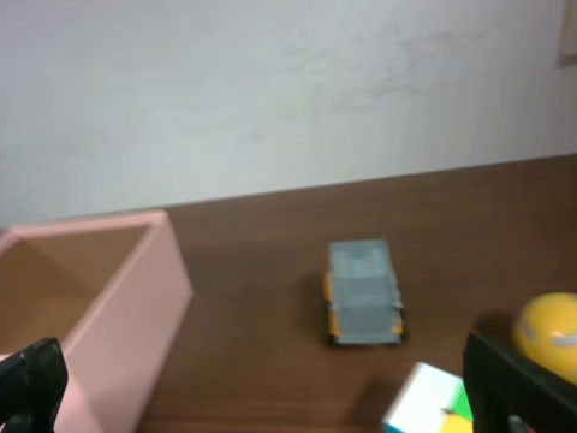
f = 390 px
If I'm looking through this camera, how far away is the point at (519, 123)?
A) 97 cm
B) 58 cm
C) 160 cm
B
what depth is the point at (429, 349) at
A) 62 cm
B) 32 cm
B
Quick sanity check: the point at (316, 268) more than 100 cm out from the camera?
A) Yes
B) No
B
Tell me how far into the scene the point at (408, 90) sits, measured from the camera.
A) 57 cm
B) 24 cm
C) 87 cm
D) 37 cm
A
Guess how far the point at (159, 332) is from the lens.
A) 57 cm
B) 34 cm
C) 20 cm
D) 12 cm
B
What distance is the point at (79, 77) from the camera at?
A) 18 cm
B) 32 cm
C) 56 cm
C
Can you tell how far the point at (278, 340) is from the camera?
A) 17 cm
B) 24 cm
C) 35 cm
C
